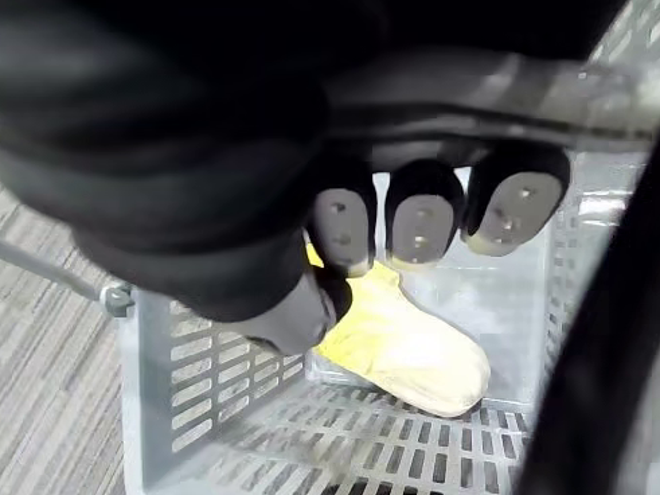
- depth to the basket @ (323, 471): 24.2 centimetres.
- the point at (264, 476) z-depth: 23.7 centimetres.
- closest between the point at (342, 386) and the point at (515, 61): The point at (515, 61).
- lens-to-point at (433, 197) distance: 8.9 centimetres.
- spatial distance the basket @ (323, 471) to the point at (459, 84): 24.1 centimetres.
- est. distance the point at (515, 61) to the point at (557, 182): 2.7 centimetres.
